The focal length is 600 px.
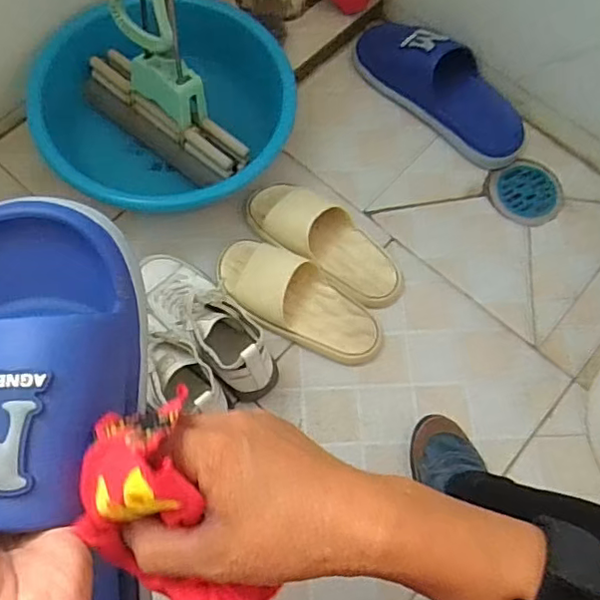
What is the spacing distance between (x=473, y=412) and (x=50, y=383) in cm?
60.6

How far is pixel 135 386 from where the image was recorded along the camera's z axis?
32.2 centimetres

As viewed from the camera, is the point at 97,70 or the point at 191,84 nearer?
the point at 191,84

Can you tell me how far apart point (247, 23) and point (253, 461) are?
751mm

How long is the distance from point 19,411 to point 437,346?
2.033 ft

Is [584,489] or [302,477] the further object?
[584,489]

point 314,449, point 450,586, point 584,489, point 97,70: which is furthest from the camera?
point 97,70

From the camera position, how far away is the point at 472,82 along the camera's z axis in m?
0.915

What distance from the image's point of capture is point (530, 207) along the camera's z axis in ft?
2.988

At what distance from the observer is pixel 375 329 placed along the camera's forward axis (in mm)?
791

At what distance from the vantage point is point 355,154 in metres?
0.917

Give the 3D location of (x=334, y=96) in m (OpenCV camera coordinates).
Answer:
(0.054, -0.320, 0.939)

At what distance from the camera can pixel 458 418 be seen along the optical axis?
0.762 metres

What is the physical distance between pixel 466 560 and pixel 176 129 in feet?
2.289

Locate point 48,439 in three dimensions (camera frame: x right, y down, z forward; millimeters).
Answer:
(-112, 62, 265)

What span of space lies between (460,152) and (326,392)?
0.440 metres

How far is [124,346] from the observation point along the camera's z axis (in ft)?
1.029

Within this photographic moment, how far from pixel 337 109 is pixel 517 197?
1.020 ft

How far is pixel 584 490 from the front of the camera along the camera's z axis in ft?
2.414

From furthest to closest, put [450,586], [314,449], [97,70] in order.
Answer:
[97,70] → [314,449] → [450,586]

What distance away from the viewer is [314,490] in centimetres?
25.4

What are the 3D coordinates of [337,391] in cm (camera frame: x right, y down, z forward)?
(4.8, 11.8, 77.4)

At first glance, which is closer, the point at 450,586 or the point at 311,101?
the point at 450,586
